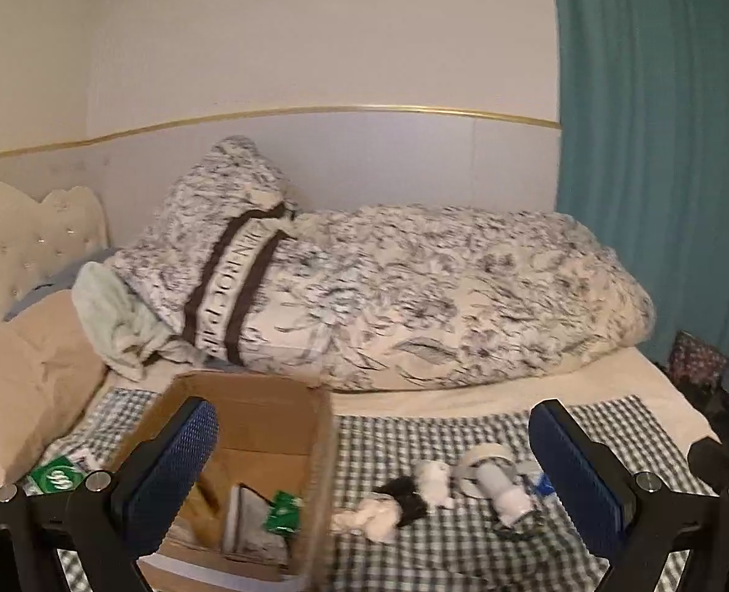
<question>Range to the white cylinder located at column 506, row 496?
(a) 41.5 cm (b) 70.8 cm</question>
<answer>(a) 41.5 cm</answer>
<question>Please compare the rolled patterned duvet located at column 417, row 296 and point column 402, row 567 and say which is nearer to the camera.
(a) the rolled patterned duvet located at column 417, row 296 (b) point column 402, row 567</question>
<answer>(b) point column 402, row 567</answer>
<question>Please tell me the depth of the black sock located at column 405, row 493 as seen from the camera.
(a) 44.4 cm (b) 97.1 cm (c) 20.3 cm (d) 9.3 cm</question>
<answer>(a) 44.4 cm</answer>
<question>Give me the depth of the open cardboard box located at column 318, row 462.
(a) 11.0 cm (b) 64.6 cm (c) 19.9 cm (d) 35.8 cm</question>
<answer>(d) 35.8 cm</answer>
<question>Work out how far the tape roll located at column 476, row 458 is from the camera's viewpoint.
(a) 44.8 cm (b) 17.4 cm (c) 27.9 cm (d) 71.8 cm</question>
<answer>(a) 44.8 cm</answer>
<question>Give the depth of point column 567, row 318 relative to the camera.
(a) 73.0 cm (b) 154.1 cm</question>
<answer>(a) 73.0 cm</answer>
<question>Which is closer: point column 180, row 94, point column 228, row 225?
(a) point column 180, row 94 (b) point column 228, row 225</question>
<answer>(b) point column 228, row 225</answer>
